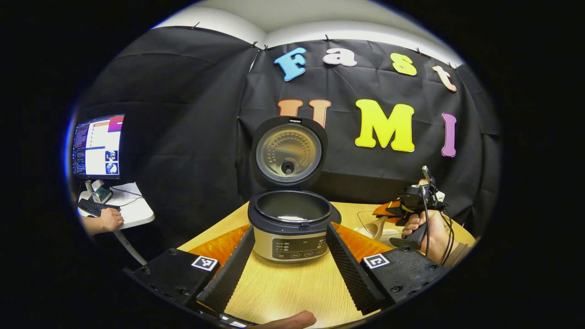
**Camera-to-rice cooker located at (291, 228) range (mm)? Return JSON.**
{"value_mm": 241}

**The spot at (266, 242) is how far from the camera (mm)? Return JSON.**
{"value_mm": 237}

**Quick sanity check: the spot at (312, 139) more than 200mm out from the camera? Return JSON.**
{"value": true}

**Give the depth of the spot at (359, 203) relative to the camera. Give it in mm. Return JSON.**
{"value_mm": 730}

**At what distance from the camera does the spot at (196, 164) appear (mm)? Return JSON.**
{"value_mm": 722}

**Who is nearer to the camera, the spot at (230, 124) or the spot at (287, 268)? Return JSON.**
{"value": "spot at (287, 268)"}

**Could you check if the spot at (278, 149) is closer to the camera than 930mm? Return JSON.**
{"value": true}

